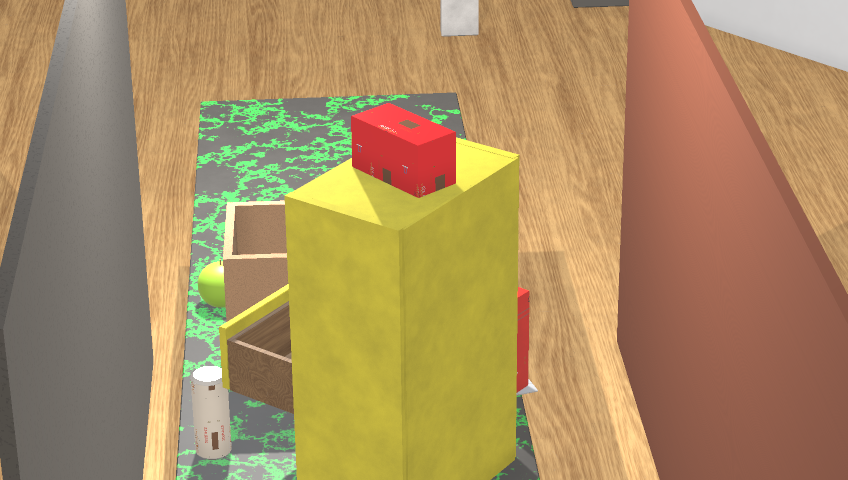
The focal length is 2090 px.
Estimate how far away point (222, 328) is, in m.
2.959
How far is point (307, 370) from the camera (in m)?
2.856
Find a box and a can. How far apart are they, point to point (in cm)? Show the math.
Box: pixel (403, 150), depth ≈ 273.6 cm
Can: pixel (210, 413), depth ≈ 304.3 cm
Gap in the image plane ≈ 46.5 cm
Depth gap = 304.3 - 273.6 = 30.7 cm
Straight-line distance = sqrt(gap in the image plane^2 + depth gap^2) = sqrt(46.5^2 + 30.7^2) = 55.7 cm
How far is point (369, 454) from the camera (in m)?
2.847
